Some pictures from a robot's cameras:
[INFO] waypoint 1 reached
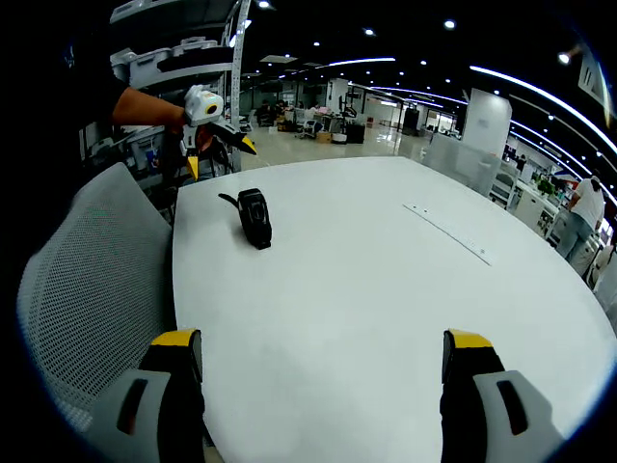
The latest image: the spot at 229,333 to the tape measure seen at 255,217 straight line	19.2 cm
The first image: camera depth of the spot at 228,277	30.1 cm
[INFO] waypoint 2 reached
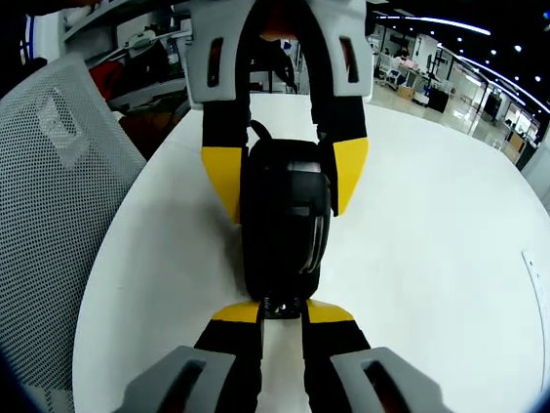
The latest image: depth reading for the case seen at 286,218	9.3 cm
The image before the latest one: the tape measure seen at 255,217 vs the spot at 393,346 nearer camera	The spot at 393,346
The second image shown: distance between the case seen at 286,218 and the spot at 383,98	375.5 cm
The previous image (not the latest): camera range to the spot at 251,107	506.1 cm
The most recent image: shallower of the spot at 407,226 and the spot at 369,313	The spot at 369,313
